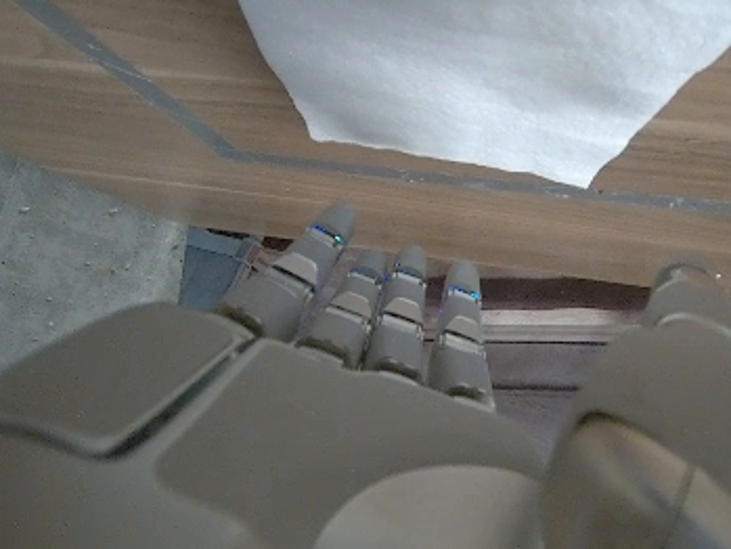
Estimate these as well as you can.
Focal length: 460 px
Between the towel seen at (482, 11) and the point at (369, 212), the one lying at greater depth is the point at (369, 212).
The range from the camera to the point at (587, 311) is 0.507m.
In camera coordinates, the point at (267, 233) has a depth of 0.585m.
From where the picture was taken, the point at (637, 3) is about 0.114m away.
The distance from the camera to the point at (189, 30) is 0.197m.
In the comparison between the point at (384, 82) and the point at (424, 19), the closer to the camera is the point at (424, 19).
The straight-line distance between the point at (424, 19) and the towel seen at (482, 11) is 0.020m.
